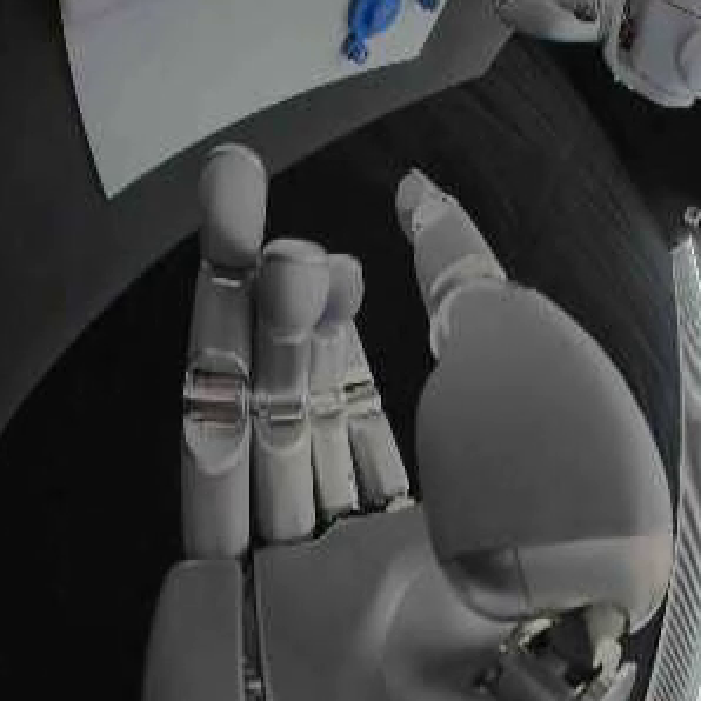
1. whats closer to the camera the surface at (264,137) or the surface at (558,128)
the surface at (264,137)
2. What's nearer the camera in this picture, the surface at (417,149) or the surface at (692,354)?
the surface at (417,149)
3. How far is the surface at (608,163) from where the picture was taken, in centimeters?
162.9 cm
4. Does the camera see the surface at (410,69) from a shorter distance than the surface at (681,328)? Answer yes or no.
yes
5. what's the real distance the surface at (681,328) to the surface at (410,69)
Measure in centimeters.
223.4 cm
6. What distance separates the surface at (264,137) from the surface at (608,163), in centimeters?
253.4 cm
